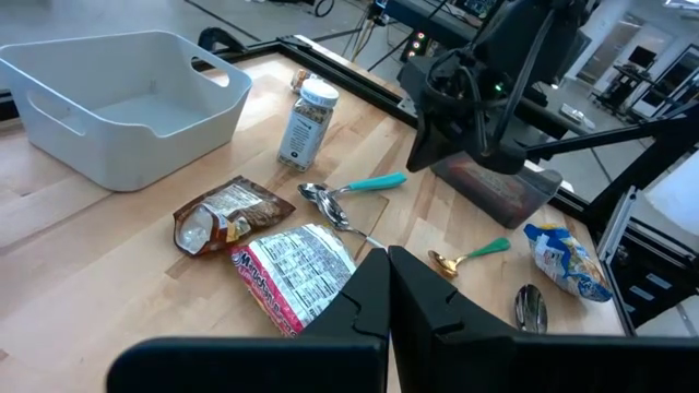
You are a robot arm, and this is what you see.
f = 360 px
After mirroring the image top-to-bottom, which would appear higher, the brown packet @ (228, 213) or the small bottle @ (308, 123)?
the brown packet
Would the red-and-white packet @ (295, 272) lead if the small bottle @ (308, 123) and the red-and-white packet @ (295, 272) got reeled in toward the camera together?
yes
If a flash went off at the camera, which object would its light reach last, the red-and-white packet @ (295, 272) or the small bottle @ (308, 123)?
the small bottle
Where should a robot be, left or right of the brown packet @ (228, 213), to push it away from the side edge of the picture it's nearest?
left
